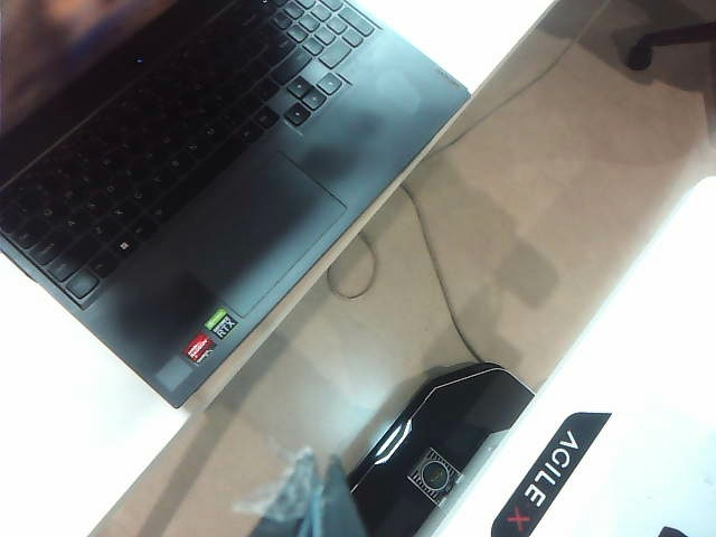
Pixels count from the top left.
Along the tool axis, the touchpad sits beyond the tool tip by 307 mm.
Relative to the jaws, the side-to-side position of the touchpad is 69 mm to the left.
